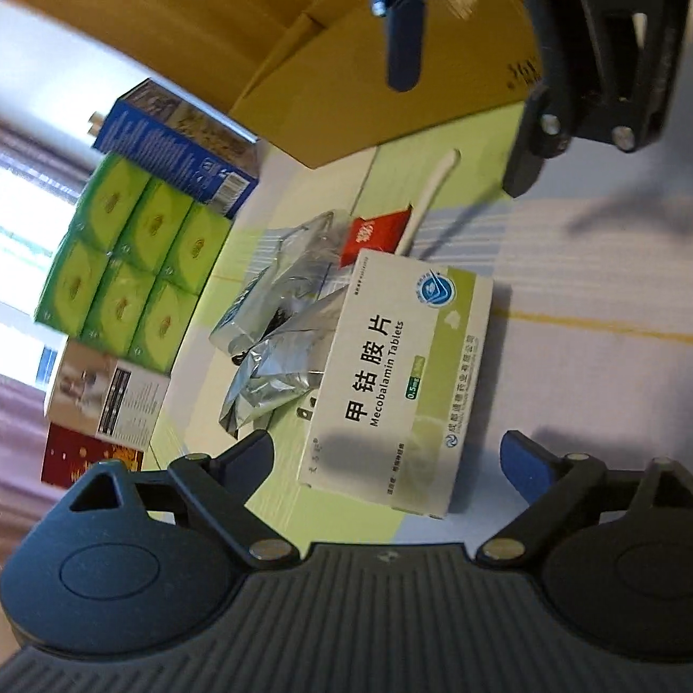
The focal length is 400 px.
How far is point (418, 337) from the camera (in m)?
0.181
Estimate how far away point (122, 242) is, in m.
0.465
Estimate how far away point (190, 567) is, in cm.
5.1
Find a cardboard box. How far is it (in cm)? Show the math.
Pixel: (394, 403)
Endpoints: (371, 502), (427, 263)
Size in pixels = √((427 − 371)² + (502 − 263)²) = 245 px
True size ≈ 11.4 cm
Depth = focal length × true size / size in pixels = 400 × 11.4 / 245 = 18.6 cm
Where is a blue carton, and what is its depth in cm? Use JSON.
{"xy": [151, 126], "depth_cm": 44.4}
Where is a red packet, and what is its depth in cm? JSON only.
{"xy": [382, 232], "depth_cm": 26.8}
